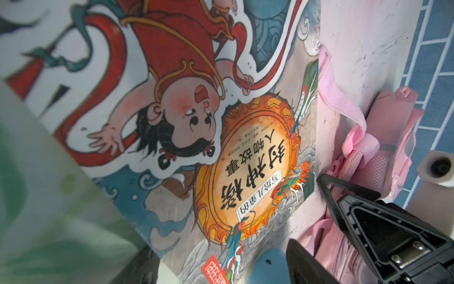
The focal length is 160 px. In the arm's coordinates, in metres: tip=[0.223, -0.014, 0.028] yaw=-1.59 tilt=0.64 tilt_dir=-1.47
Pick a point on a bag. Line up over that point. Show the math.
Bag: at (372, 164)
Where the gripper would land: (206, 231)
Offset right in the image ≈ 0.261 m
Offset up in the image ≈ -0.016 m, after correcting for the viewing angle (in raw pixels, the point is above the landing spot)
Image right, in the arm's axes = (cos(yaw), sin(yaw)) = (cos(-1.59), sin(-1.59)) = (-0.019, -1.000)
Image up, in the arm's axes = (-sin(yaw), cos(yaw)) = (1.000, -0.019)
Move = offset right × image right + offset up × image up = 0.261 × (-0.019, -1.000) + (-0.016) × (1.000, -0.019) = (-0.021, -0.261) m
New position = tip + move = (0.223, -0.014) + (-0.021, -0.261) = (0.202, -0.275) m
Distance to move = √((-0.021)² + (-0.261)²) = 0.262 m
Lined up already (within 0.02 m)? 0.262 ≥ 0.02, so no
